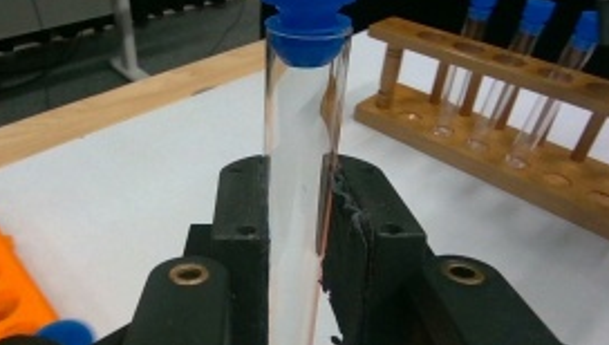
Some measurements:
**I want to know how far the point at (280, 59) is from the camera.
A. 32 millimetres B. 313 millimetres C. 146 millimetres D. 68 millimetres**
D

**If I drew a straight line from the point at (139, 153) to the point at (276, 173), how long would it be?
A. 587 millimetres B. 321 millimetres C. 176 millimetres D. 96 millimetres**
B

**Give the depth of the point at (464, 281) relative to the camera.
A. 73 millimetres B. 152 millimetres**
A

